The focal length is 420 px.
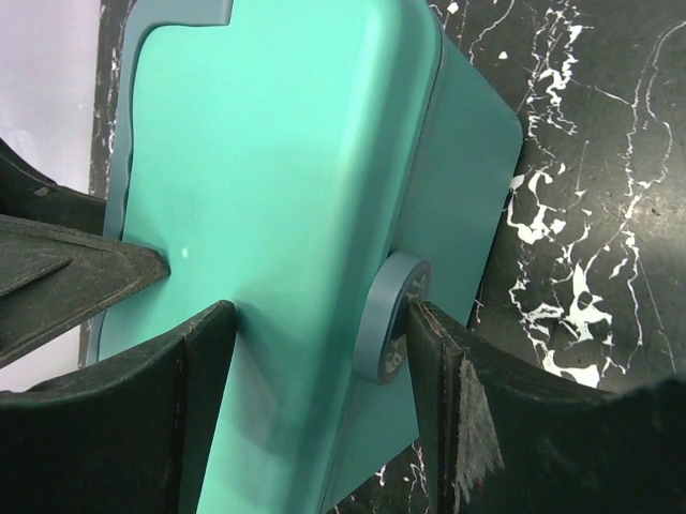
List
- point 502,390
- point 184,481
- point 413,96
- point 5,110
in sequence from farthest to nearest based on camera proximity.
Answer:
point 5,110
point 413,96
point 184,481
point 502,390

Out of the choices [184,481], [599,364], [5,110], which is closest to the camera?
[184,481]

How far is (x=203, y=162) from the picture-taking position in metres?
0.157

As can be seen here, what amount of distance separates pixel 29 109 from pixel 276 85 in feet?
1.859

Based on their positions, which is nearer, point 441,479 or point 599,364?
point 441,479

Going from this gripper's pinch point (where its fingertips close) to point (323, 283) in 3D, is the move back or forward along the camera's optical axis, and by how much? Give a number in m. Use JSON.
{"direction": "back", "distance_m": 0.024}

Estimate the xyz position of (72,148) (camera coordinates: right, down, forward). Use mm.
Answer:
(-371, -154, 571)

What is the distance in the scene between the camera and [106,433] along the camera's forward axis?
6.2 cm

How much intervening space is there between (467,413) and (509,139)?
17.1cm

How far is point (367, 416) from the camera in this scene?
166mm

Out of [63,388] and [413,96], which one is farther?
[413,96]

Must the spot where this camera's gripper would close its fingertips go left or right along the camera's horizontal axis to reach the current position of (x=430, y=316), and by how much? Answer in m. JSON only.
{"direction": "right", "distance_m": 0.033}

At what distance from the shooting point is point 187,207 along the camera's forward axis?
165 millimetres

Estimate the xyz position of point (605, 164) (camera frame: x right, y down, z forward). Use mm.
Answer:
(132, -49, 211)

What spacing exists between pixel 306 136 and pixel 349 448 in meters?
0.115

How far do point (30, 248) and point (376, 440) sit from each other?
0.521ft

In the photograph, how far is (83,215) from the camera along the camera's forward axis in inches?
9.40

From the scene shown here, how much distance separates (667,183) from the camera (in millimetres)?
196

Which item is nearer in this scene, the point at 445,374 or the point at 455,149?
the point at 445,374

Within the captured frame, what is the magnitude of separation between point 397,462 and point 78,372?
0.251 m

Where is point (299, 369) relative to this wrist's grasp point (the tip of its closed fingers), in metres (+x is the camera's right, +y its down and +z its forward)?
(-0.006, 0.017, -0.018)

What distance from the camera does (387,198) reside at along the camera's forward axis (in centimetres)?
12.8

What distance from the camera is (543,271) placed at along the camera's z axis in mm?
229

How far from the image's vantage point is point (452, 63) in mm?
142

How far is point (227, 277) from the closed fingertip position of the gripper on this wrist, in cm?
3.5

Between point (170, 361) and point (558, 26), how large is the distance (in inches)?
9.83

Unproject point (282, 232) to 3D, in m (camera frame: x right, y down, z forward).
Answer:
(-0.019, -0.009, 0.133)
